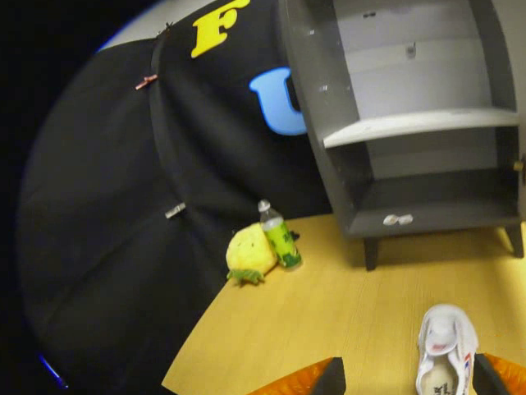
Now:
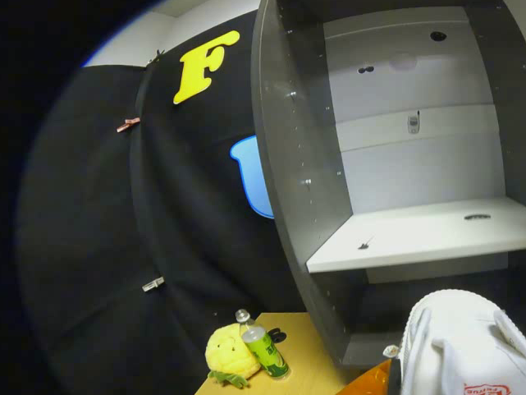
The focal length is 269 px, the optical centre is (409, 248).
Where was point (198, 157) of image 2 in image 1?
[219, 94]
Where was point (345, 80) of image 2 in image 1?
[351, 23]
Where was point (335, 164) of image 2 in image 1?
[344, 82]
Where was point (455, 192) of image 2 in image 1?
[447, 101]
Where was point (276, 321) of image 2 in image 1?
[291, 226]
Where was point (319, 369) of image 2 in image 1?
[328, 258]
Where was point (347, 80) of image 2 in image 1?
[353, 23]
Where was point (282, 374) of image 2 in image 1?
[295, 264]
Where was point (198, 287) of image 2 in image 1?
[217, 207]
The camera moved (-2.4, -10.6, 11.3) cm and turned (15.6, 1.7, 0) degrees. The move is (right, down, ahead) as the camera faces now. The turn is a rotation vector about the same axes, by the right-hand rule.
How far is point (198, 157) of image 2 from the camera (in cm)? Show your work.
Match in image 1: (219, 94)
Lens distortion: too large to triangulate
Depth ≈ 56.3 cm
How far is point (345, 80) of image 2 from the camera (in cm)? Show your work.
Match in image 1: (351, 23)
Lens distortion: too large to triangulate
Depth ≈ 45.7 cm
